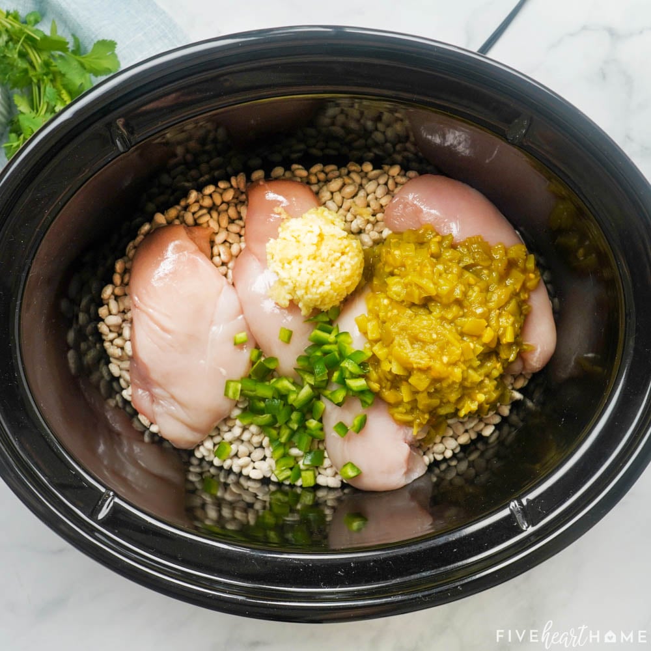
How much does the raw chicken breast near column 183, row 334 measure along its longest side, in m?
0.147 meters.
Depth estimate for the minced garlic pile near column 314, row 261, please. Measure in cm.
62.0 centimeters.
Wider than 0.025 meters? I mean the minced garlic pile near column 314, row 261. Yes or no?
Yes.
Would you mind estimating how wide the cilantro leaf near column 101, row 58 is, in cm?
2.2 centimeters.
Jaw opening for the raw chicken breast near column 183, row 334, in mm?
77 millimeters.
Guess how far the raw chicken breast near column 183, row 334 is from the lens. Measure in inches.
25.6 inches.
